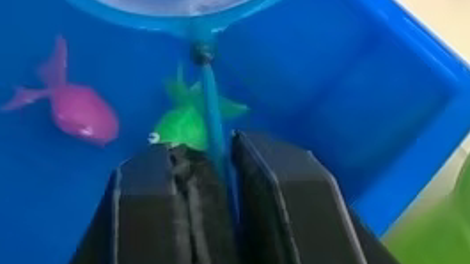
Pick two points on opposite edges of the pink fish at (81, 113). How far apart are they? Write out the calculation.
True span ≈ 3.4 cm
Opposite edges: (41, 80), (113, 139)
Span in pixels = √((113 − 41)² + (139 − 80)²) = 93 px
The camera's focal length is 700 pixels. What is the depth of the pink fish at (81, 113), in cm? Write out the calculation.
Depth = focal length × true span / span in pixels = 700 × 3.4 / 93 = 25.6 cm
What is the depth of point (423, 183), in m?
0.194
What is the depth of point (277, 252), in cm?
6.6
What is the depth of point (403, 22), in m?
0.222
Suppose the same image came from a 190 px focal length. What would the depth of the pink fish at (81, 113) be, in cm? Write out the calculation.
Depth = focal length × true span / span in pixels = 190 × 3.4 / 93 = 6.9 cm
